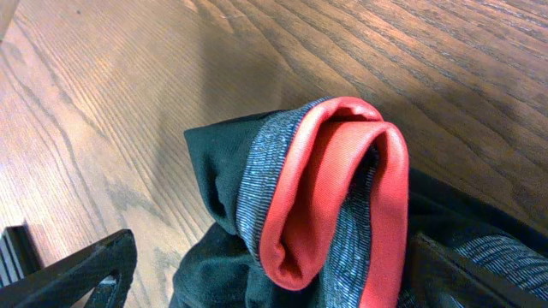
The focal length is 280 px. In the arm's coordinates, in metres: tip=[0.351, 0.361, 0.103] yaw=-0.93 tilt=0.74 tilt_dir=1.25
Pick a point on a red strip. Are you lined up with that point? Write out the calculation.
Red strip: pixel (343, 127)
Where the gripper would land, going straight down: (270, 254)
Error right in the picture ≈ 0.027 m
Error up in the picture ≈ 0.041 m
Picture right, in the arm's axes = (cos(yaw), sin(yaw)) = (cos(-0.93), sin(-0.93)) = (0.598, -0.802)
Picture up, in the arm's axes = (-sin(yaw), cos(yaw)) = (0.802, 0.598)
Move = error right * picture right + error up * picture up = 0.027 * (0.598, -0.802) + 0.041 * (0.802, 0.598) = (0.049, 0.003) m
Target = tip + move = (0.351, 0.361) + (0.049, 0.003) = (0.400, 0.364) m
Distance to move = sqrt(0.049^2 + 0.003^2) = 0.049 m
Lined up (within 0.02 m)? 0.049 >= 0.02, so no
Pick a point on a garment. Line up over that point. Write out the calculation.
Garment: pixel (306, 185)
Where the gripper would land, going straight down: (270, 254)
Error right in the picture ≈ 0.015 m
Error up in the picture ≈ 0.023 m
Picture right, in the arm's axes = (cos(yaw), sin(yaw)) = (cos(-0.93), sin(-0.93)) = (0.598, -0.802)
Picture up, in the arm's axes = (-sin(yaw), cos(yaw)) = (0.802, 0.598)
Move = error right * picture right + error up * picture up = 0.015 * (0.598, -0.802) + 0.023 * (0.802, 0.598) = (0.027, 0.002) m
Target = tip + move = (0.351, 0.361) + (0.027, 0.002) = (0.378, 0.363) m
Distance to move = sqrt(0.027^2 + 0.002^2) = 0.027 m
Already lined up (within 0.02 m)? 0.027 >= 0.02, so no
